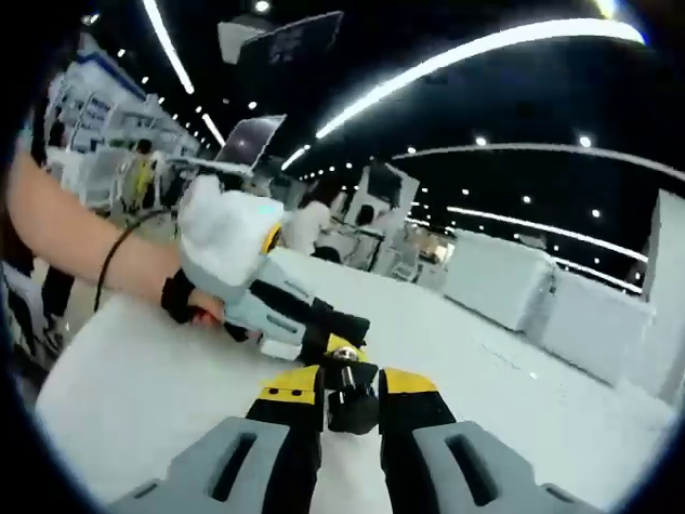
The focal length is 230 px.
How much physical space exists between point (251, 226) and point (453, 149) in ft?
12.76

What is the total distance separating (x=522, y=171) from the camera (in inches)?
105.36

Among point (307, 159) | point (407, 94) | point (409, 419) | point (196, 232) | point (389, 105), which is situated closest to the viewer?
point (409, 419)

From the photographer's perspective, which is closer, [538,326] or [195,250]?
[195,250]

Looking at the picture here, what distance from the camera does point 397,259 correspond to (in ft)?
10.11

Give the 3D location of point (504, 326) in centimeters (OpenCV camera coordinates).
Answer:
(52.7, 22.7, 58.5)

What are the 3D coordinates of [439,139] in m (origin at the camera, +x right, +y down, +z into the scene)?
(1.574, -1.949, 3.153)

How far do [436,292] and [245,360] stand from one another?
85.5 centimetres

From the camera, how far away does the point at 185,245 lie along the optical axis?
0.13 metres

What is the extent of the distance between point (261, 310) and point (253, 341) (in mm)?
49

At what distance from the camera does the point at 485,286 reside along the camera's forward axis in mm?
679

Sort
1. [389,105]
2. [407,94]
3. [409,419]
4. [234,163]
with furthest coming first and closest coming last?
[389,105]
[407,94]
[234,163]
[409,419]

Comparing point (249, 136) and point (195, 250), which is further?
point (249, 136)

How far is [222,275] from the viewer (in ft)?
0.45

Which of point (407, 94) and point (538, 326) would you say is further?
point (407, 94)

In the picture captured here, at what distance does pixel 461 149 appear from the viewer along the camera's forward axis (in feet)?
9.76

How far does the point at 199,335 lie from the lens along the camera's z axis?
16.4 centimetres

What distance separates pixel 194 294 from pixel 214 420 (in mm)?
97

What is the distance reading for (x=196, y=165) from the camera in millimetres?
544

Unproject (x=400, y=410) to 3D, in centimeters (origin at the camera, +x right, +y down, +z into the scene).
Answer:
(2.0, 5.5, 6.7)

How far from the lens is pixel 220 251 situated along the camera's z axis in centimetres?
13.4

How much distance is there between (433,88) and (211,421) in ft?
10.53

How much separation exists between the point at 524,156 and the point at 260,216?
3809 mm
